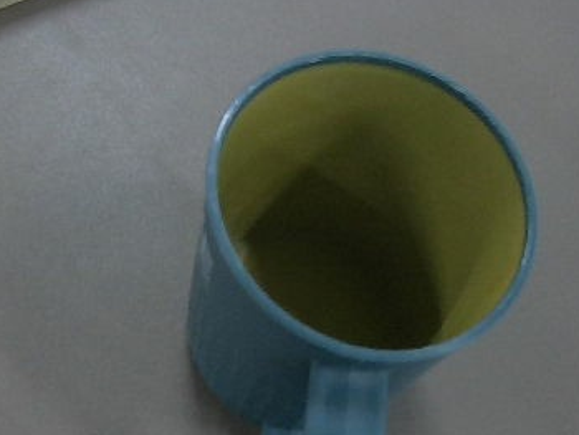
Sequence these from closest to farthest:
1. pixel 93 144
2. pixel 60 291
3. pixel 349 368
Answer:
pixel 349 368, pixel 60 291, pixel 93 144

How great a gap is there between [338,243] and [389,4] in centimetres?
12.8

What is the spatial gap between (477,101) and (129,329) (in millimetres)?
133

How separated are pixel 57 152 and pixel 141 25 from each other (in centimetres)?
6.8

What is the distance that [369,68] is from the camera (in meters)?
0.20

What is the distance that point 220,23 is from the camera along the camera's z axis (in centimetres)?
32.2

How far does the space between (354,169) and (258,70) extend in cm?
9.1

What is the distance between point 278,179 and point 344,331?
2.35 inches

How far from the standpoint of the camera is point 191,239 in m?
0.27

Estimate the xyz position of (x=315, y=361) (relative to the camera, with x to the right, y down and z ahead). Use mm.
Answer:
(6, 32, 172)

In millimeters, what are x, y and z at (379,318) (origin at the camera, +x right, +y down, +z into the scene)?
(32, 36, 271)

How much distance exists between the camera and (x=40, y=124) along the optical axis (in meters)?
0.28

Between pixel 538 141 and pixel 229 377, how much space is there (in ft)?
0.59

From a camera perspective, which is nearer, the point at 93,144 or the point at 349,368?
the point at 349,368

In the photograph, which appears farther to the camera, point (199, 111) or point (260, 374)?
point (199, 111)

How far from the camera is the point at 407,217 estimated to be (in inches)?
9.74

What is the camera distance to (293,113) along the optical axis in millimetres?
214

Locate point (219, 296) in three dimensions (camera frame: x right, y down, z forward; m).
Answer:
(-0.017, 0.019, 0.186)

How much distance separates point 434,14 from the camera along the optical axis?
0.35 meters

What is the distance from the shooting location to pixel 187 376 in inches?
9.87

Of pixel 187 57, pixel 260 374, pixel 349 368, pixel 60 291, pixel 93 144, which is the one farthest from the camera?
pixel 187 57

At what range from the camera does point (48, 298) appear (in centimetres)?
25.4

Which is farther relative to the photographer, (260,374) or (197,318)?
(197,318)
